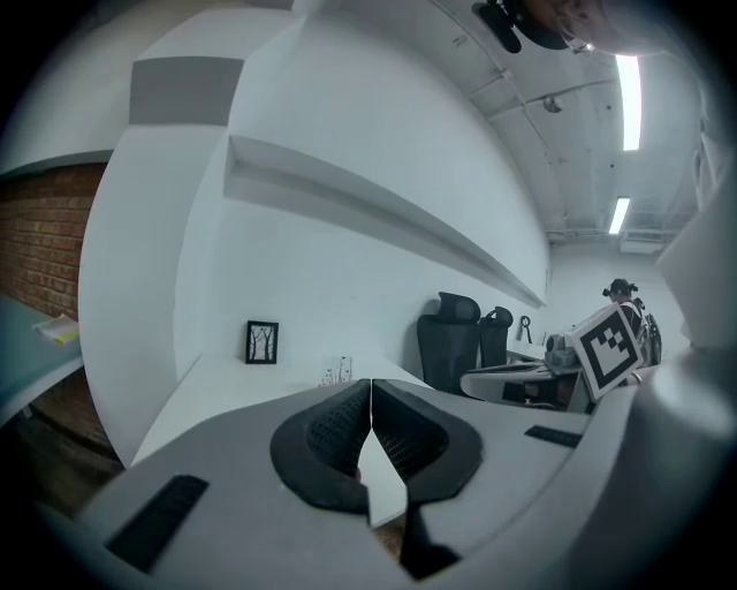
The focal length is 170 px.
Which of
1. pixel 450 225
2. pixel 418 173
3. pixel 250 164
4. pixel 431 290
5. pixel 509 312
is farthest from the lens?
pixel 509 312

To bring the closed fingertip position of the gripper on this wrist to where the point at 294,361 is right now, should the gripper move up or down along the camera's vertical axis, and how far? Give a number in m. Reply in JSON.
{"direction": "down", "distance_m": 0.206}

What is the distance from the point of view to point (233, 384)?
37.3 centimetres

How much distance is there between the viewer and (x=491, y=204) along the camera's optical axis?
106.8 cm

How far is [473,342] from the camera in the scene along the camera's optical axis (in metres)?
1.030

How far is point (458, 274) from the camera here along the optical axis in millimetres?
1140

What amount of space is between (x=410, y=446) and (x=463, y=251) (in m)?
1.307

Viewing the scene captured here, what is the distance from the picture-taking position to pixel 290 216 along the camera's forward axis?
1.906 ft

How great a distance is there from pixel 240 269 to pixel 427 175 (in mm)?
876

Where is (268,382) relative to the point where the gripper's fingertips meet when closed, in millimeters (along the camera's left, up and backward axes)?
(311, -208, -336)

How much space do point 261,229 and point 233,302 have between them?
0.890ft

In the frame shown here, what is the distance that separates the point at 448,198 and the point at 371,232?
0.450 meters

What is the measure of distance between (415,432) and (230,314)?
66.1cm

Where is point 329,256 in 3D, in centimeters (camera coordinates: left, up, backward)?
(16.0, 15.3, -67.5)

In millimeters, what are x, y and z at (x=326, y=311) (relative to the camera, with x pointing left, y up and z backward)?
(175, -69, -685)

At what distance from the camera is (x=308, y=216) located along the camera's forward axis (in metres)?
0.613

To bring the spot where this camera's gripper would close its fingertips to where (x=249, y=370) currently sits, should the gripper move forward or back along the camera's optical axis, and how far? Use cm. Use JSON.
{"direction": "forward", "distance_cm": 36.1}

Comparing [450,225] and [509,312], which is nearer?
[450,225]

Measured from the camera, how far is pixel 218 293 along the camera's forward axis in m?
0.476

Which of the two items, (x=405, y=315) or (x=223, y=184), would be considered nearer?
(x=223, y=184)

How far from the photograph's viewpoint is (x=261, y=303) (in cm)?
55.7

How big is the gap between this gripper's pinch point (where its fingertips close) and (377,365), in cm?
68.1

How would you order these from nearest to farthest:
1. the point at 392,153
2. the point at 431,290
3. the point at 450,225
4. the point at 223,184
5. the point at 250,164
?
the point at 223,184 < the point at 250,164 < the point at 392,153 < the point at 450,225 < the point at 431,290

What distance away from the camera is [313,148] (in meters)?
0.443

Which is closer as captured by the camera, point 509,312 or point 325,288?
point 325,288

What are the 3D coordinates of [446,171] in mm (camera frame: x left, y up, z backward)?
(-407, 662, -772)

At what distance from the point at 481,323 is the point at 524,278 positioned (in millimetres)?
1140
